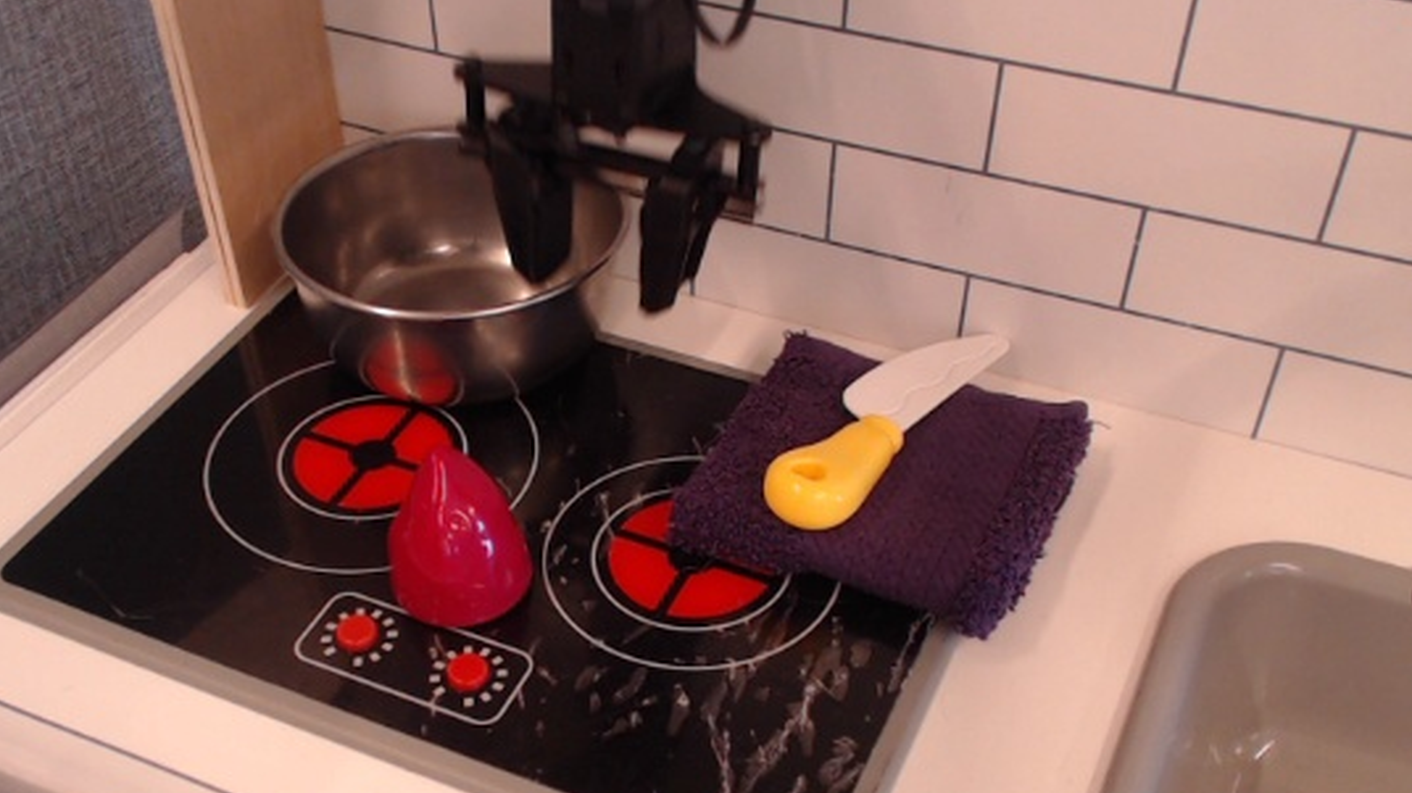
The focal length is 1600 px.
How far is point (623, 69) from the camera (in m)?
0.462
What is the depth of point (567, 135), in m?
0.501
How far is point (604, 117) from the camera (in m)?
0.474
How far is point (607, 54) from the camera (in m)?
0.460
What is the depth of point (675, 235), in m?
0.488
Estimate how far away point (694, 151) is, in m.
0.482
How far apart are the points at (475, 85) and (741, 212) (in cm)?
9.3
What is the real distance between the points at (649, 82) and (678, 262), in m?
0.054
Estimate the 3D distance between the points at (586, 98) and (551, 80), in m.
0.022
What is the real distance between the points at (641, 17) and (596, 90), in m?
0.028
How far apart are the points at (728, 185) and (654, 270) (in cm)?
3.6
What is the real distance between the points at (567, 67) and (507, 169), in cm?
4.2
